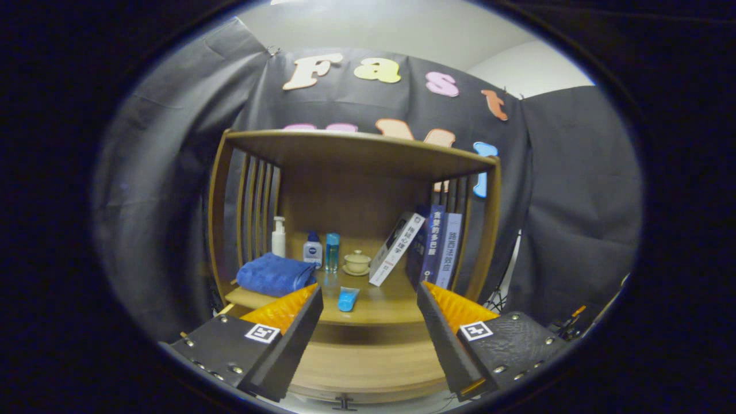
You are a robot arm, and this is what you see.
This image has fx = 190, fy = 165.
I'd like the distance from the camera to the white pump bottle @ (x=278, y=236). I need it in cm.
Roughly 50.7 cm from the viewpoint.
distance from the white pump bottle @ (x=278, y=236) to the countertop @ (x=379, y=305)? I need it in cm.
Around 35.7 cm.
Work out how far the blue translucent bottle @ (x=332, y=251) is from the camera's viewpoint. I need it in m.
Approximately 0.546 m.
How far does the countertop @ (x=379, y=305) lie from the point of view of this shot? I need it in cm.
Estimated at 38.7 cm.
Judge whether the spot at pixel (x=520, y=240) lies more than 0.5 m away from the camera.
Yep
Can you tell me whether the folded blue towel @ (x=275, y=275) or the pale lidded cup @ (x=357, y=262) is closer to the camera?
The folded blue towel.
